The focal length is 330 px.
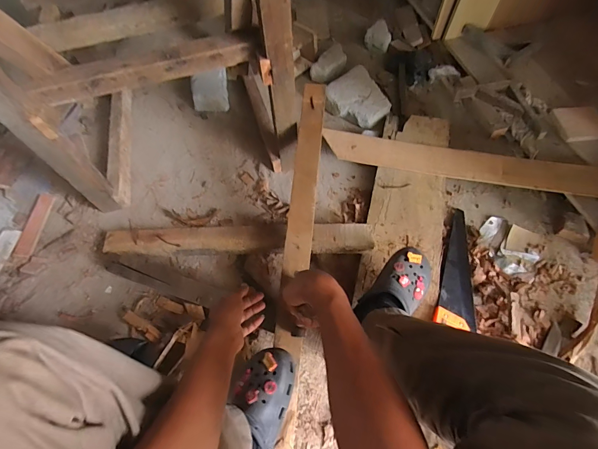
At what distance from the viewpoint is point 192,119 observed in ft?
3.642

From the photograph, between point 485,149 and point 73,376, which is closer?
point 73,376

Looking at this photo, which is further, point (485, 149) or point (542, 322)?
point (485, 149)

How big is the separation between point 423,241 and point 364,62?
2.451 ft

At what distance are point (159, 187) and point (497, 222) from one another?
948 millimetres

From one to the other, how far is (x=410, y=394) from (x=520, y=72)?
109.6cm

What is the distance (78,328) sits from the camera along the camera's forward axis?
78.1 centimetres

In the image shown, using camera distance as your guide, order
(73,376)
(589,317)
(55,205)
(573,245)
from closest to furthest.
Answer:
(73,376) → (589,317) → (573,245) → (55,205)

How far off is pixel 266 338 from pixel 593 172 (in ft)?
3.081

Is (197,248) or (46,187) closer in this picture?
(197,248)

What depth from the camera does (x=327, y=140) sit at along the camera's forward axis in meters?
0.969

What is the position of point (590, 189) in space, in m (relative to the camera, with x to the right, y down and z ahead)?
(0.745, -0.090, 0.853)

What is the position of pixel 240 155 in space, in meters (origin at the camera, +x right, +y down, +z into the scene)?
(-0.181, -0.213, 1.031)

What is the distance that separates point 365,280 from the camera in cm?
80.0

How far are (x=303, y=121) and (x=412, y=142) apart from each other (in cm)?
36.1

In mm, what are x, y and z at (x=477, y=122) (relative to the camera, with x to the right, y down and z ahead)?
(554, -317, 1036)

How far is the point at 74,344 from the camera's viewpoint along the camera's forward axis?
318mm

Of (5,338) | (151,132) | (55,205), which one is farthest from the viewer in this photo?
(151,132)

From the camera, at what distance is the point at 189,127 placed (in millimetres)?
1090

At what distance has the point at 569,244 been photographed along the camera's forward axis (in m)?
0.848

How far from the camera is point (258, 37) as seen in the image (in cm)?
69.5

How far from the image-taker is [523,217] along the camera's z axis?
0.890m

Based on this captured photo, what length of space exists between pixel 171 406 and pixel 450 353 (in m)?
0.312
